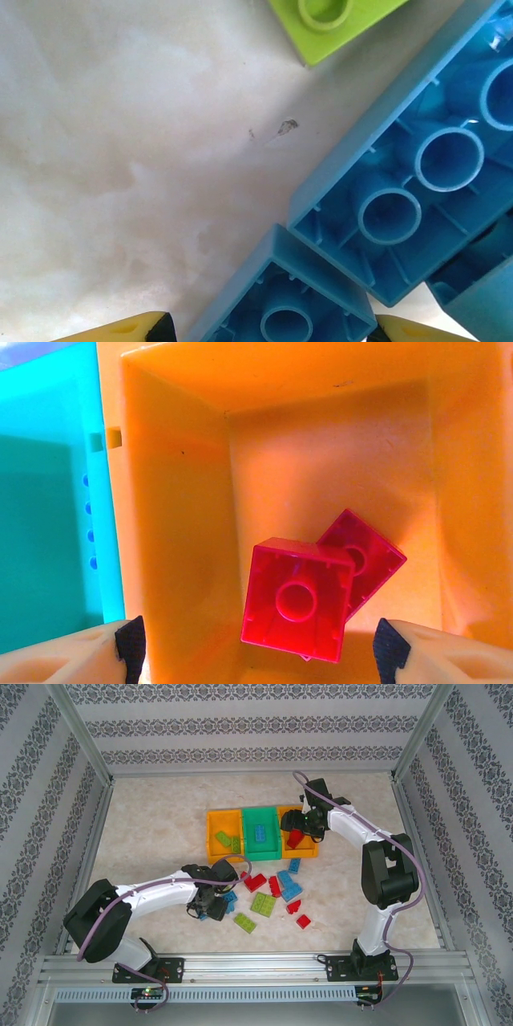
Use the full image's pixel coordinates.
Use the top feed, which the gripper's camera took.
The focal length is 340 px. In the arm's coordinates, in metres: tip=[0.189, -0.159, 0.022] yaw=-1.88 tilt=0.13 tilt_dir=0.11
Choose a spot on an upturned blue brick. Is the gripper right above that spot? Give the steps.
Upturned blue brick: pixel (281, 341)
Where the gripper would land: (270, 329)
Error right in the image: about 0.003 m
Error up in the image: about 0.003 m
Image right, in the arm's axes = (cos(yaw), sin(yaw)) = (cos(-1.88), sin(-1.88)) = (-0.304, -0.953)
Image up, in the arm's axes = (-sin(yaw), cos(yaw)) = (0.953, -0.304)
Move = error right * image right + error up * image up = 0.003 * (-0.304, -0.953) + 0.003 * (0.953, -0.304) = (0.002, -0.004) m
Target = tip + move = (0.189, -0.159) + (0.002, -0.004) = (0.191, -0.163) m
Distance to move = sqrt(0.002^2 + (-0.004)^2) = 0.004 m
Lined up (within 0.02 m)? 0.004 < 0.02, so yes
